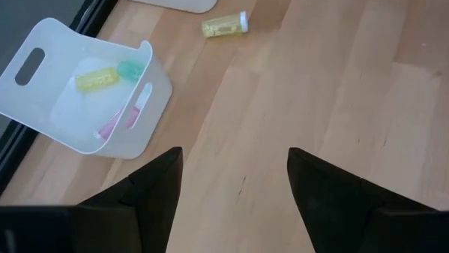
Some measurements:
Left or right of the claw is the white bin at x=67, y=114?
Left, that's it.
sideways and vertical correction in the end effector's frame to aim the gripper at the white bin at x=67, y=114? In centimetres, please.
Go 22.5 centimetres left and 5.9 centimetres down.
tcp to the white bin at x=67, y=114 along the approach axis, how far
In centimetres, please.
Close to 24.2 centimetres.
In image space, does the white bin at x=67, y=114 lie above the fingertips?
Yes.
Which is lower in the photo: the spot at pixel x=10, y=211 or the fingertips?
The spot at pixel x=10, y=211 is lower in the photo.
